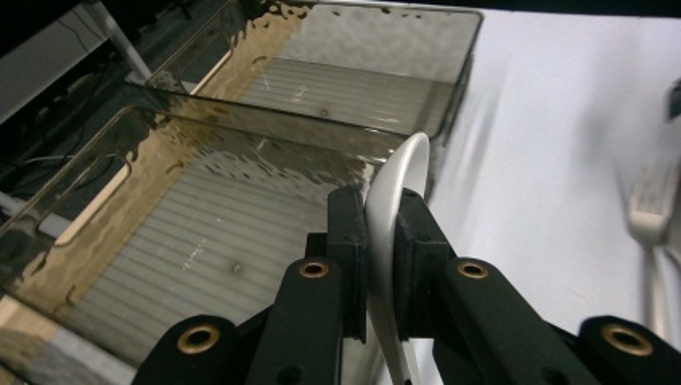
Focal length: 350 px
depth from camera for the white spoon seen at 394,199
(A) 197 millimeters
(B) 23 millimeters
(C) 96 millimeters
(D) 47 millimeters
(C) 96 millimeters
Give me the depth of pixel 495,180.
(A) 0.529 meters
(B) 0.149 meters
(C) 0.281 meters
(C) 0.281 meters
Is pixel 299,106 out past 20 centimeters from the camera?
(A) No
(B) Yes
(B) Yes
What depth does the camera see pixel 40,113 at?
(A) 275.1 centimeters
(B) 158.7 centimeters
(B) 158.7 centimeters
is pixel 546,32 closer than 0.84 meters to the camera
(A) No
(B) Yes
(B) Yes
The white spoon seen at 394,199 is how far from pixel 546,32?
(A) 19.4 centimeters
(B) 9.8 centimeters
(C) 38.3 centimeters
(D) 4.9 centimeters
(C) 38.3 centimeters
